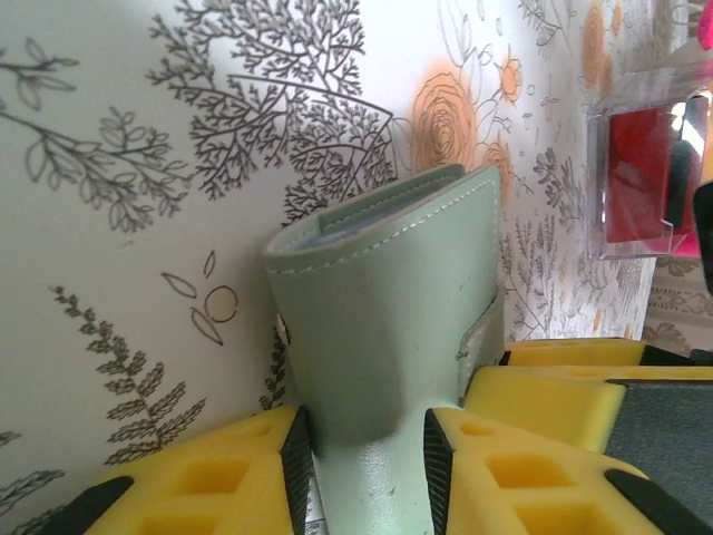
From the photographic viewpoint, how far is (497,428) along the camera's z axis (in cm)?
7.8

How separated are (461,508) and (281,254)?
51 millimetres

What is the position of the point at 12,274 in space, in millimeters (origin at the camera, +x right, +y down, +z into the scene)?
(-48, 1, 59)

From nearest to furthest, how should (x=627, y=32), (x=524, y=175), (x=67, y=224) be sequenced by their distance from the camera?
(x=67, y=224)
(x=524, y=175)
(x=627, y=32)

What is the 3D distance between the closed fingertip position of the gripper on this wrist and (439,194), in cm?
5.3

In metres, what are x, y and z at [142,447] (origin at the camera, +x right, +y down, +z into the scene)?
(-0.039, 0.032, 0.076)

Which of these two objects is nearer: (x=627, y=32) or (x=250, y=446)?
(x=250, y=446)

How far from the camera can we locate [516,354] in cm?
15.2

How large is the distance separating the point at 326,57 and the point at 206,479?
88 mm

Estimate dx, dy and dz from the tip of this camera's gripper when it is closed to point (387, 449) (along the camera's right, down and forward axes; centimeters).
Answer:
(0.4, 0.7, 0.4)

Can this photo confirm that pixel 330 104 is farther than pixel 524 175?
No

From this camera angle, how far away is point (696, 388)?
9.3 centimetres

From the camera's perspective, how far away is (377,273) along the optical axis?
81mm

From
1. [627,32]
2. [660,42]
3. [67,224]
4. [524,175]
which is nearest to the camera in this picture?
[67,224]

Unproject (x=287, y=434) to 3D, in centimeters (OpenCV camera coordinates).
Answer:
(-1.3, 3.0, 7.7)

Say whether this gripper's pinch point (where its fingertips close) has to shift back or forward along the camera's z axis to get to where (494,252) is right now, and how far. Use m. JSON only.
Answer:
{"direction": "forward", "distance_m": 0.029}

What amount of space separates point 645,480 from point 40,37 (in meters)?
0.10

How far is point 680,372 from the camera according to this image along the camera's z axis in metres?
0.11

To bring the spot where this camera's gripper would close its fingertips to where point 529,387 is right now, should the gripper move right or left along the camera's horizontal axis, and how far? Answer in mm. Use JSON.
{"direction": "right", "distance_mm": 41}

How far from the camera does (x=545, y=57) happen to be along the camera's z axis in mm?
194

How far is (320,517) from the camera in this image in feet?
0.38

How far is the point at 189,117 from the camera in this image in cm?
7.5

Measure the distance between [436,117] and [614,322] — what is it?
384mm

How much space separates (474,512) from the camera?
58mm

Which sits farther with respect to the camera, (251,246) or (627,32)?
(627,32)

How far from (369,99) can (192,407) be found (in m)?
0.08

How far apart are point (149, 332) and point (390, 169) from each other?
7.4 centimetres
